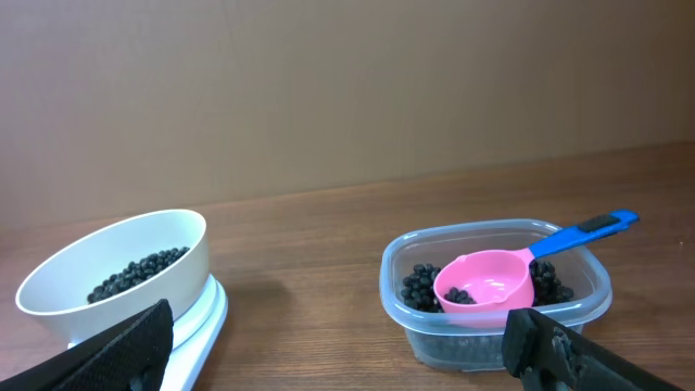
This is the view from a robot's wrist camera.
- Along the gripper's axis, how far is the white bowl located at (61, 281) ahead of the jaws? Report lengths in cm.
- 21.0 cm from the fingertips.
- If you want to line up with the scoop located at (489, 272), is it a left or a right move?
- The answer is right.
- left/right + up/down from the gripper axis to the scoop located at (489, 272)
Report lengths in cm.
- You'd move 11.8 cm to the right and 10.6 cm down.
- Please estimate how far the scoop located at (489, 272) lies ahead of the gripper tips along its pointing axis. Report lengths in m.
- 0.165 m along the approach axis.
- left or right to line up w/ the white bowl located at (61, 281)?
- Looks like left.
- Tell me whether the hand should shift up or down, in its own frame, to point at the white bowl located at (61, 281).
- It's down.
